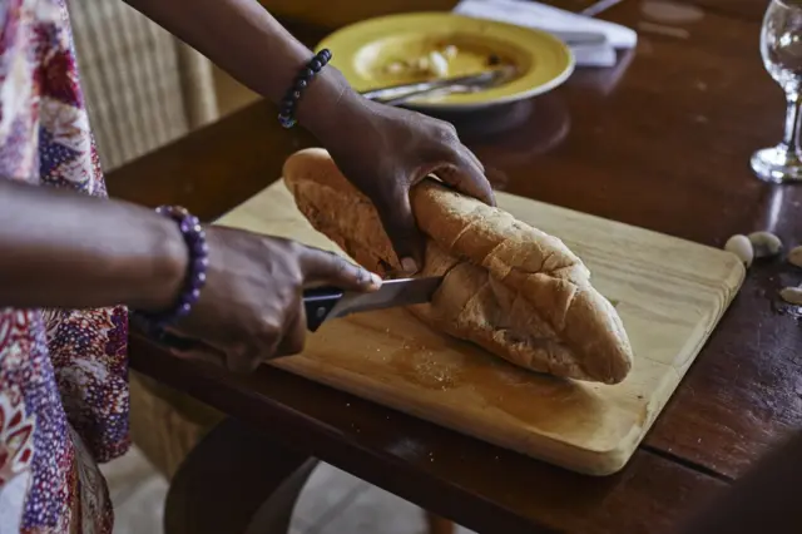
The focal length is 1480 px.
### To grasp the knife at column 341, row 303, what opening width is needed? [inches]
approximately 0.8 inches

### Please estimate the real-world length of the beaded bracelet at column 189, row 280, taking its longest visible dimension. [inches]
approximately 3.3 inches

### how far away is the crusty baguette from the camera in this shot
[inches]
approximately 46.6 inches

